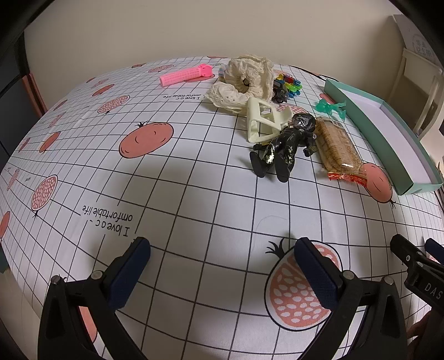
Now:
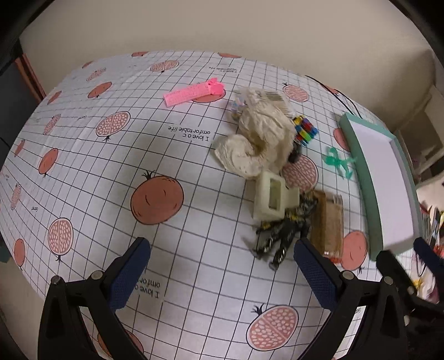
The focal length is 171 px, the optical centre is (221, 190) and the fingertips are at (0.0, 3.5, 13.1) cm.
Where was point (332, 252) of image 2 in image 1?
[352, 166]
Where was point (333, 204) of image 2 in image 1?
[333, 125]
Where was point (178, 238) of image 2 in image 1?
[163, 163]
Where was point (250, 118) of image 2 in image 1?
[233, 64]
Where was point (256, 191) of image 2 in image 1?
[247, 116]
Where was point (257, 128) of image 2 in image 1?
[239, 69]
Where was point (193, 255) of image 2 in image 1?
[179, 177]
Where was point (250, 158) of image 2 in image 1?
[237, 92]
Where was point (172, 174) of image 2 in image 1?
[164, 120]
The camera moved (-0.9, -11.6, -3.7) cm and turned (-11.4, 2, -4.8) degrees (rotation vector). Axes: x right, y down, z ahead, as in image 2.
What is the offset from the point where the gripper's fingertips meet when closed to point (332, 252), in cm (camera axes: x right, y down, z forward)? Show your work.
Same point in image 1: (352, 166)
Lens distortion: too large to triangulate
Estimated depth ~ 16.0 cm
Right of the camera ~ 13.2 cm
Down from the camera ~ 7.4 cm
From the fingertips = (right, down, depth) - fingertips = (13.2, 7.4, 16.0) - (0.0, 3.5, 13.1) = (13.2, 3.9, 2.9) cm
Would closing now pinch that exact spot? no
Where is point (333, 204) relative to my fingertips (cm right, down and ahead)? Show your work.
Same point in image 1: (333, 125)
Lens distortion: too large to triangulate
Estimated depth ~ 18.1 cm
Right of the camera ~ 14.2 cm
Down from the camera ~ 1.9 cm
From the fingertips = (right, down, depth) - fingertips = (14.2, 1.9, 18.1) - (0.0, 3.5, 13.1) = (14.2, -1.6, 5.0) cm
Would closing now pinch that exact spot? no
